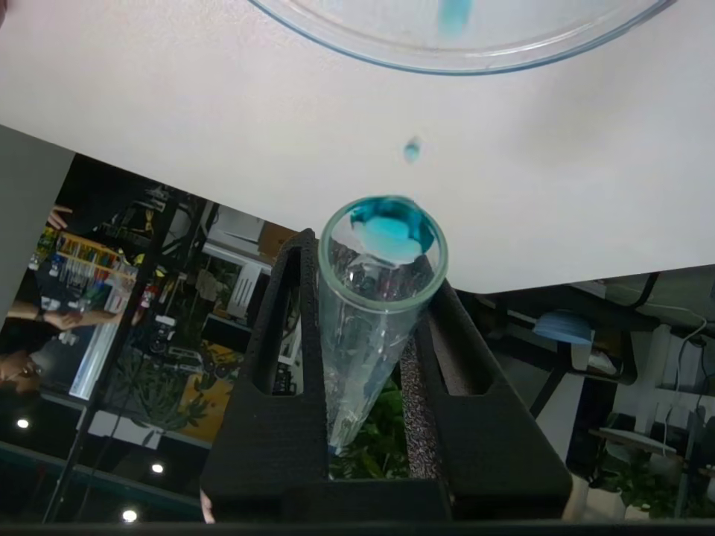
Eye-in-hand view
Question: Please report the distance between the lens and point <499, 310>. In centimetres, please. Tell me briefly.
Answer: I'd say 196 cm.

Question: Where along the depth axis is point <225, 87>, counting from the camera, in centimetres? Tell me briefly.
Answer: 23 cm.

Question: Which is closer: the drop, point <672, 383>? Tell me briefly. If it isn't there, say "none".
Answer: The closer one is the drop.

